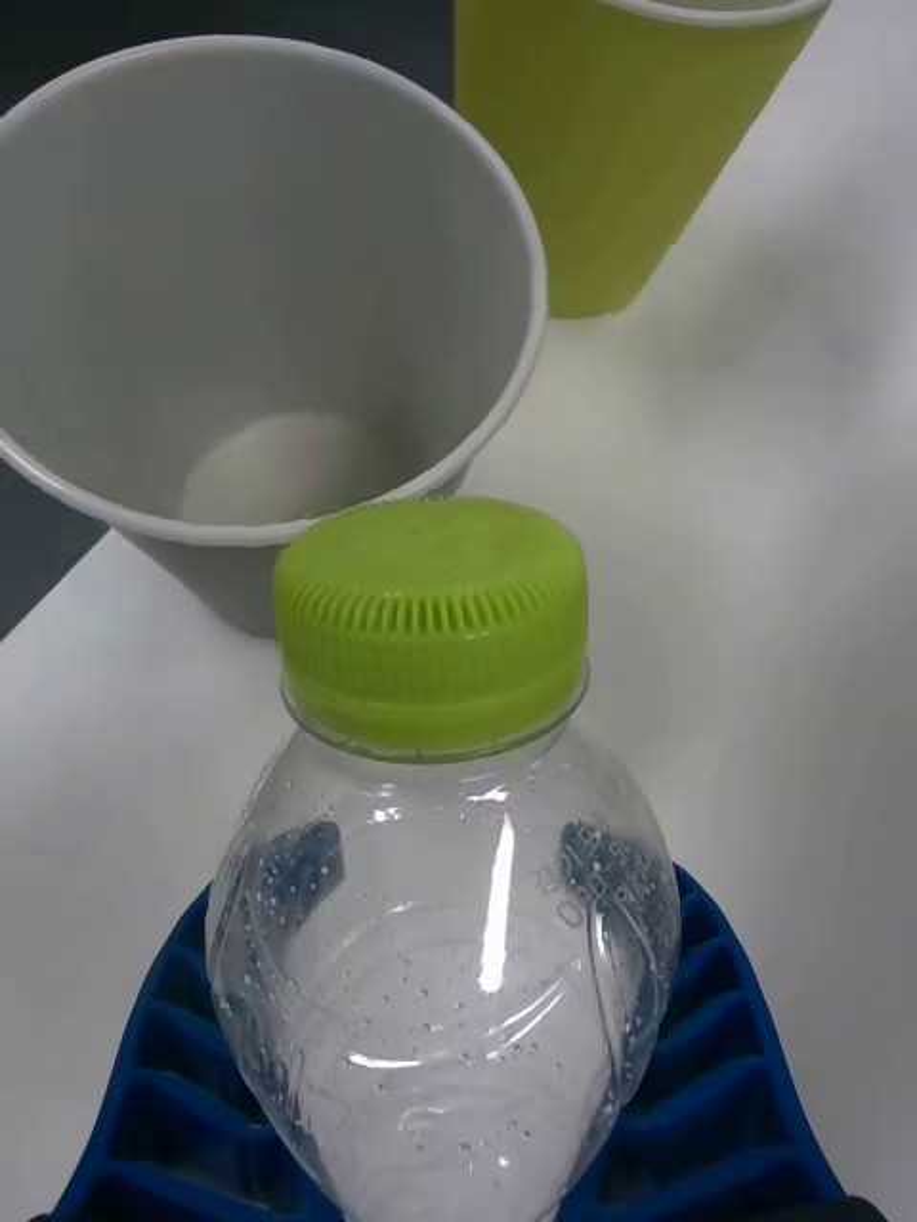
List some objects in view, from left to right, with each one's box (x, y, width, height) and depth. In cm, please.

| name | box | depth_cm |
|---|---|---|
| white paper cup | [0, 36, 546, 598] | 37.6 |
| yellow-green paper cup | [455, 0, 374, 317] | 36.5 |

